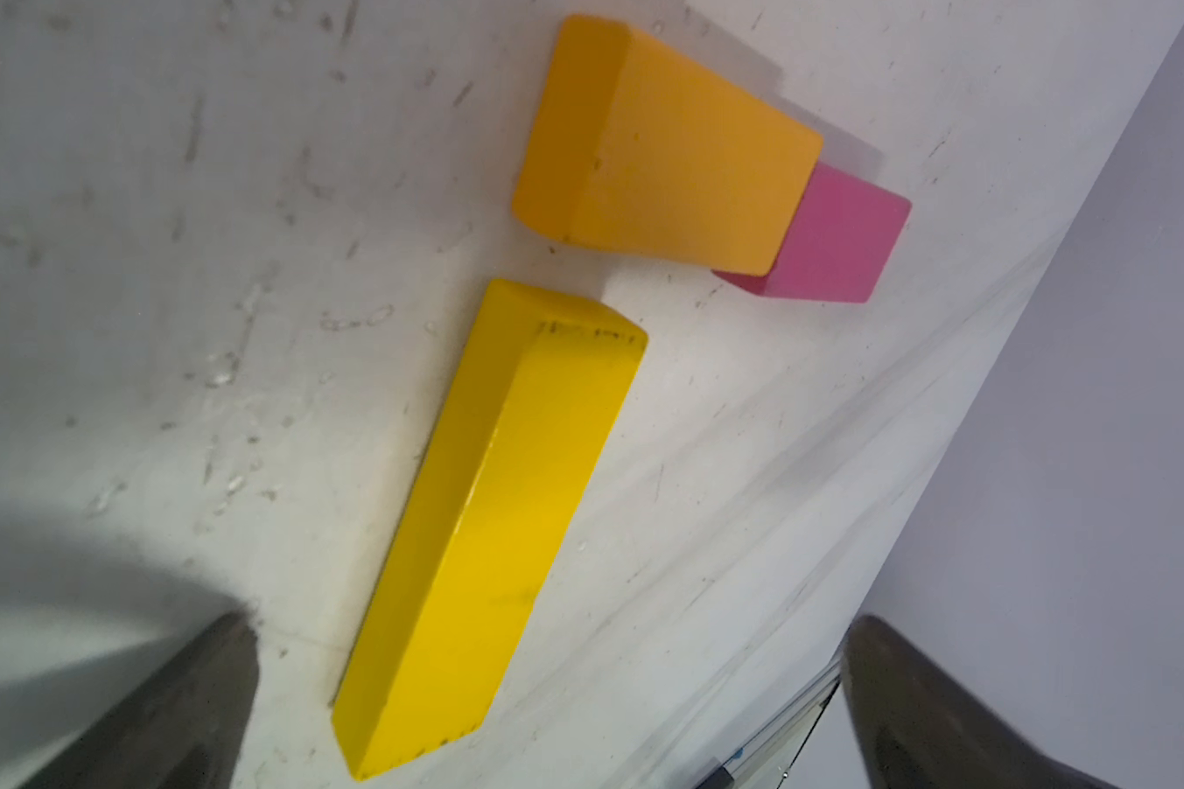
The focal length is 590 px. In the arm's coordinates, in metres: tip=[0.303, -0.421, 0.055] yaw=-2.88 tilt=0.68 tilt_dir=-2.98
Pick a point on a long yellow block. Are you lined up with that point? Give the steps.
Long yellow block: at (493, 525)
Going straight down, the gripper lands at: (490, 566)
Gap right in the picture: about 0.001 m
Gap up in the picture: about 0.009 m
Picture right, in the arm's axes = (cos(yaw), sin(yaw)) = (cos(-2.88), sin(-2.88)) = (-0.966, -0.259)
Picture up, in the arm's axes = (-sin(yaw), cos(yaw)) = (0.259, -0.966)
Move = gap right * picture right + gap up * picture up = 0.001 * (-0.966, -0.259) + 0.009 * (0.259, -0.966) = (0.001, -0.009) m
Goal = tip + move = (0.303, -0.421) + (0.001, -0.009) = (0.304, -0.430) m
Length of the move = sqrt(0.001^2 + (-0.009)^2) = 0.009 m
Lined up (within 0.02 m)? 0.009 < 0.02, so yes
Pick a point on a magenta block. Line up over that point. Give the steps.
Magenta block: at (835, 233)
Going straight down, the gripper lands at: (490, 566)
Gap right in the picture: about 0.095 m
Gap up in the picture: about 0.037 m
Picture right, in the arm's axes = (cos(yaw), sin(yaw)) = (cos(-2.88), sin(-2.88)) = (-0.966, -0.259)
Picture up, in the arm's axes = (-sin(yaw), cos(yaw)) = (0.259, -0.966)
Move = gap right * picture right + gap up * picture up = 0.095 * (-0.966, -0.259) + 0.037 * (0.259, -0.966) = (-0.082, -0.060) m
Goal = tip + move = (0.303, -0.421) + (-0.082, -0.060) = (0.221, -0.481) m
Length of the move = sqrt((-0.082)^2 + (-0.060)^2) = 0.102 m
Lined up before moving (within 0.02 m)? 0.102 >= 0.02, so no
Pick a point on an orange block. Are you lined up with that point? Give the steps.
Orange block: at (676, 162)
Going straight down, the gripper lands at: (490, 566)
Gap right in the picture: about 0.036 m
Gap up in the picture: about 0.064 m
Picture right, in the arm's axes = (cos(yaw), sin(yaw)) = (cos(-2.88), sin(-2.88)) = (-0.966, -0.259)
Picture up, in the arm's axes = (-sin(yaw), cos(yaw)) = (0.259, -0.966)
Move = gap right * picture right + gap up * picture up = 0.036 * (-0.966, -0.259) + 0.064 * (0.259, -0.966) = (-0.018, -0.071) m
Goal = tip + move = (0.303, -0.421) + (-0.018, -0.071) = (0.285, -0.492) m
Length of the move = sqrt((-0.018)^2 + (-0.071)^2) = 0.073 m
Lined up (within 0.02 m)? 0.073 >= 0.02, so no
